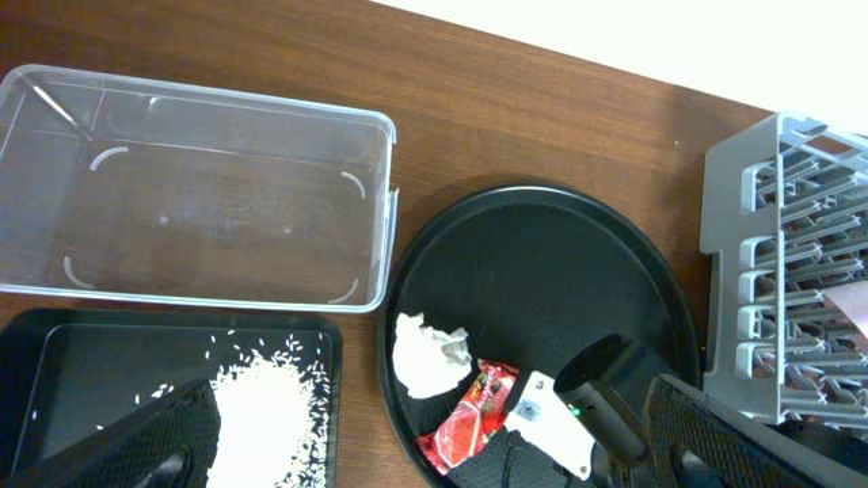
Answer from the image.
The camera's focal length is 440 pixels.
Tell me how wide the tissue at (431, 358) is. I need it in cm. 8cm.
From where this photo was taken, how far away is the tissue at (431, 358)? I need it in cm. 45cm.
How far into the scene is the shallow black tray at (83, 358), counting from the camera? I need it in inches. 15in.
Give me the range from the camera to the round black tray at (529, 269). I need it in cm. 50cm.
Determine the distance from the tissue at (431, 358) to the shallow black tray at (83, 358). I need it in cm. 32cm.
